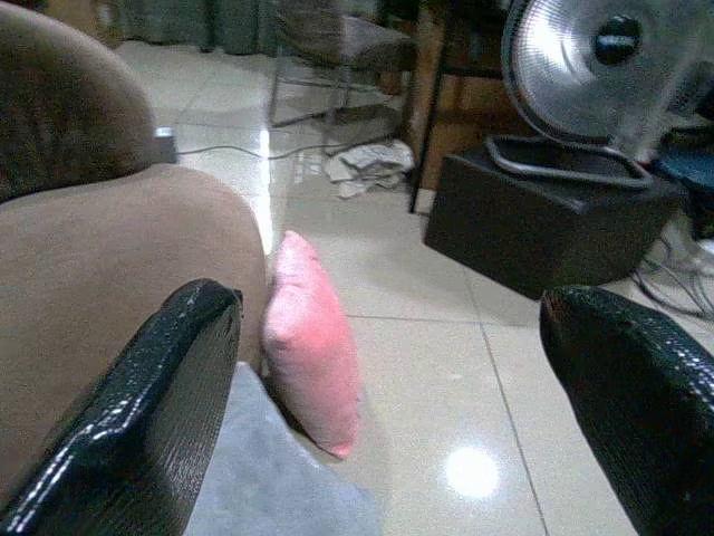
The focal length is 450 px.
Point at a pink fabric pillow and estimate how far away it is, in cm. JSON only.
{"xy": [308, 341], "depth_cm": 65.8}
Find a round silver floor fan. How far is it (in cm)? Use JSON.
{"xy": [591, 66], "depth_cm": 99.6}
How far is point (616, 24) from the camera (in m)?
0.949
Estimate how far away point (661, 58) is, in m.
0.970
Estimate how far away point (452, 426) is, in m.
0.914
